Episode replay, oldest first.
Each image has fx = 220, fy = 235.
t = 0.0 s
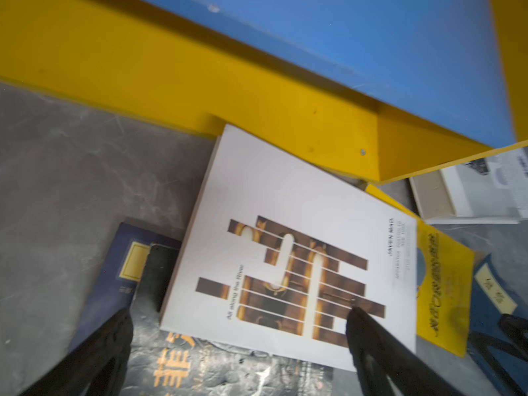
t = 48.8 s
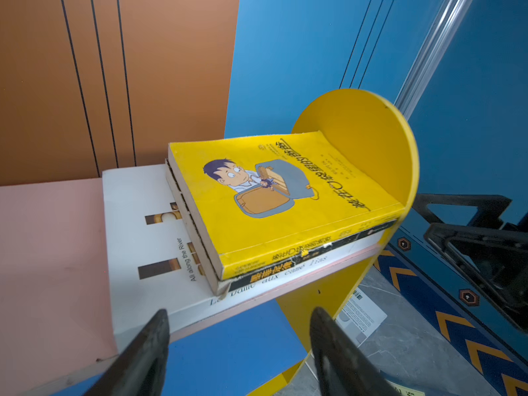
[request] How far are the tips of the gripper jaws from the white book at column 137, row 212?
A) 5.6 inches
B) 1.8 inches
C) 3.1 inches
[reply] A
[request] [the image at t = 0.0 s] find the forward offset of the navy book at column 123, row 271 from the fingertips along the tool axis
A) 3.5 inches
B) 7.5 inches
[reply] A
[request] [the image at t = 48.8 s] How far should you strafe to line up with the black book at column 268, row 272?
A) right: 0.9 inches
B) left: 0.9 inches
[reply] A
